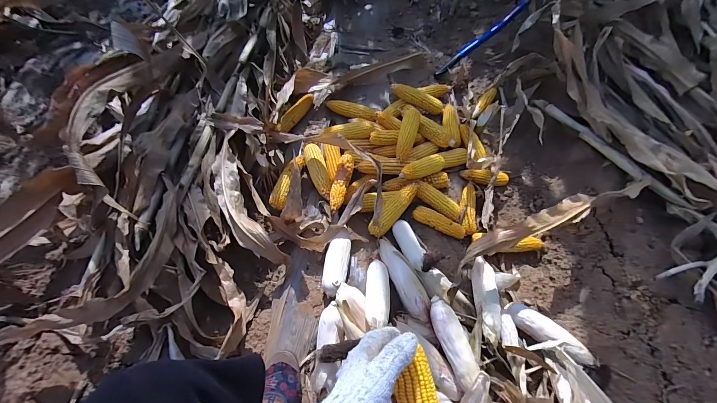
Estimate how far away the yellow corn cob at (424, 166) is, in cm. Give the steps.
Edges: (399, 176), (444, 159)
Real span ~ 13.8 cm
Span in pixels = sqrt((444 - 399)**2 + (176 - 159)**2) = 48 px
Focal length ~ 310 px
Depth = focal length * real span / span in pixels = 310 * 13.8 / 48 = 89.1 cm
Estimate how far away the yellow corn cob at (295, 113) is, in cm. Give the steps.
Edges: (313, 95), (278, 131)
Real span ~ 17.7 cm
Span in pixels = sqrt((313 - 278)**2 + (131 - 95)**2) = 50 px
Depth = focal length * real span / span in pixels = 310 * 17.7 / 50 = 109.7 cm
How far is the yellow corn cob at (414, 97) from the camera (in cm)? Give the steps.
Edges: (390, 85), (443, 110)
Real span ~ 20.7 cm
Span in pixels = sqrt((443 - 390)**2 + (110 - 85)**2) = 59 px
Depth = focal length * real span / span in pixels = 310 * 20.7 / 59 = 108.8 cm
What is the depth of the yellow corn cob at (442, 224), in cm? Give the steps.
Edges: (413, 210), (466, 235)
Real span ~ 16.3 cm
Span in pixels = sqrt((466 - 413)**2 + (235 - 210)**2) = 59 px
Depth = focal length * real span / span in pixels = 310 * 16.3 / 59 = 85.6 cm
